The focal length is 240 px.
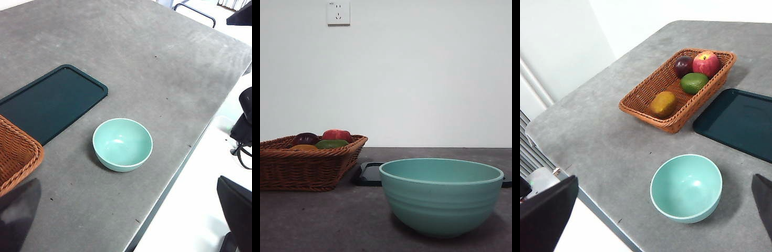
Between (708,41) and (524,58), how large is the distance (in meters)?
1.021

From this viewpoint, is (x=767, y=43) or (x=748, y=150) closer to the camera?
(x=748, y=150)

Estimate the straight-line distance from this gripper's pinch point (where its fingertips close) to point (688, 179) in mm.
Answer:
325

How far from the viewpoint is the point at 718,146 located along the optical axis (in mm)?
481

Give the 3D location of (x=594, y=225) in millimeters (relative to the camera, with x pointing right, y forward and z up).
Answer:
(-95, 454, -186)

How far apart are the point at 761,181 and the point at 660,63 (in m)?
0.757

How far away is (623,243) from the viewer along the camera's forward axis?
1.351 ft

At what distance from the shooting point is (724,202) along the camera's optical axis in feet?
1.299

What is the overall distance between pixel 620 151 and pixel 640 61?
1.415ft

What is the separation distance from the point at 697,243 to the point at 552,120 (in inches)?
23.58

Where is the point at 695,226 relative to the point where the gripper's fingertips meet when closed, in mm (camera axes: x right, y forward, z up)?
(70, 262, -135)

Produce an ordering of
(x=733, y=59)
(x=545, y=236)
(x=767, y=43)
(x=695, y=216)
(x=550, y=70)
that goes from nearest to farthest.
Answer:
(x=545, y=236)
(x=695, y=216)
(x=733, y=59)
(x=767, y=43)
(x=550, y=70)

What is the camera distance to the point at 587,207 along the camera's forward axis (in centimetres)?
49.2

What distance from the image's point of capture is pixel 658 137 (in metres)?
0.562

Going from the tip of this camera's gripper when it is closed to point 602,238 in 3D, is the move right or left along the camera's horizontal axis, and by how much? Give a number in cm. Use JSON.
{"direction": "left", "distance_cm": 8.7}

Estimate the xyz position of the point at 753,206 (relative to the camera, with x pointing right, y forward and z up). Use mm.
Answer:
(173, 373, -130)

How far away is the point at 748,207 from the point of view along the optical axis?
0.375 m

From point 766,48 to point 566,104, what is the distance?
0.659 meters

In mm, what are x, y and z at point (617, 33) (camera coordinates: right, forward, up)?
(-167, 1446, 558)

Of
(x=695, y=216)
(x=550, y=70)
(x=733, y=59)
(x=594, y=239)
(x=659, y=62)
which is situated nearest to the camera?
(x=695, y=216)

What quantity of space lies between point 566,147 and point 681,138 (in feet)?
1.043

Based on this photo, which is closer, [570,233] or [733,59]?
[570,233]

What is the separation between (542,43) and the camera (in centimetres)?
136.4

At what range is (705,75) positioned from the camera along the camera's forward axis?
592 millimetres

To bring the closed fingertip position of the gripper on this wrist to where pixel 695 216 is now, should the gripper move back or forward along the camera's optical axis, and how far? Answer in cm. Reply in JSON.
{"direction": "forward", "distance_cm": 20.9}

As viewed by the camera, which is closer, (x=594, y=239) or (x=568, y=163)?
(x=594, y=239)

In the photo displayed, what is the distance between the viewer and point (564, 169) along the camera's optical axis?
597 millimetres
